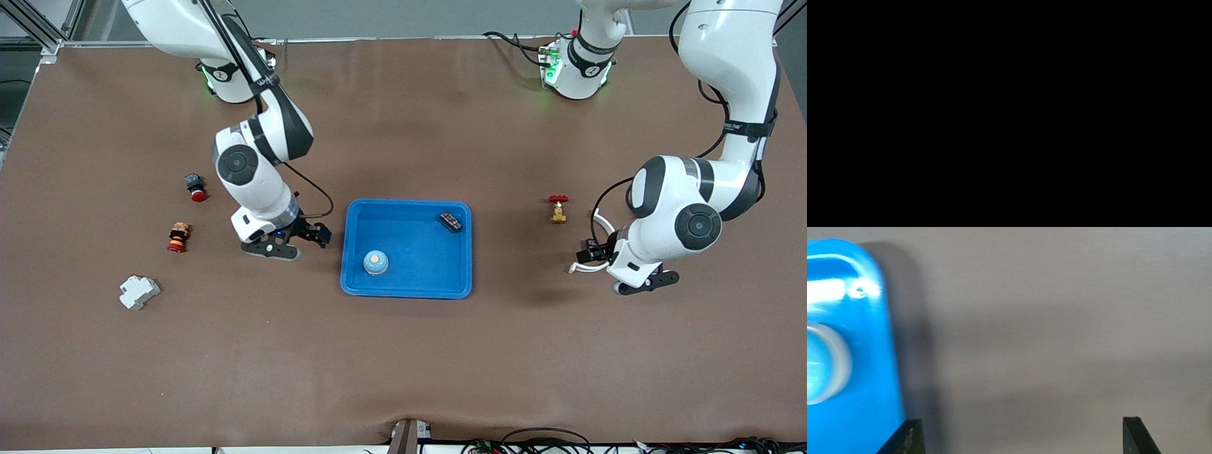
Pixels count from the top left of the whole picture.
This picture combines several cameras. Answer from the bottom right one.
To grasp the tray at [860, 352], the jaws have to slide left.
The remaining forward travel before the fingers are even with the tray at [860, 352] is 0.111 meters.
